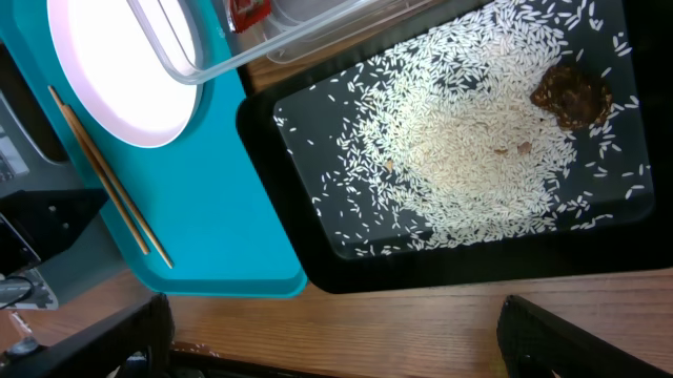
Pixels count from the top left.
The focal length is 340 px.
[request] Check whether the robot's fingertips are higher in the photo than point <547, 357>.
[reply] Yes
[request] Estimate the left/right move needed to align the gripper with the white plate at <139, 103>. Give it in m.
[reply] left 0.207
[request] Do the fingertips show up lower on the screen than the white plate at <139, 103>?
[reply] Yes
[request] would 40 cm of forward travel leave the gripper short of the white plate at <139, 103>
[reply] No
